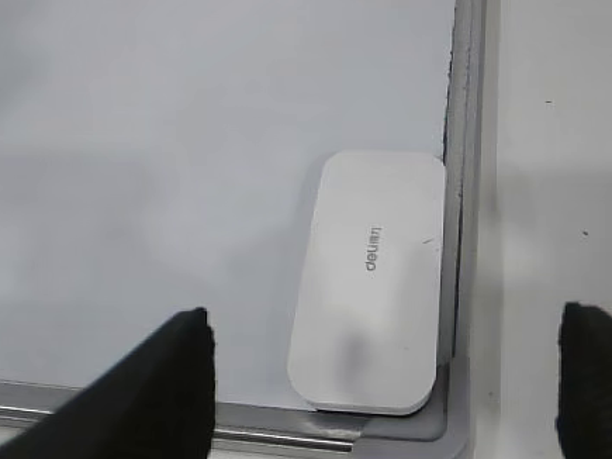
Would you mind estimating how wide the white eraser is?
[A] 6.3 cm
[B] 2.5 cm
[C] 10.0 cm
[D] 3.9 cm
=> [A]
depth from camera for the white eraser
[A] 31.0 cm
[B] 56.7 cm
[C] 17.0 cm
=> [A]
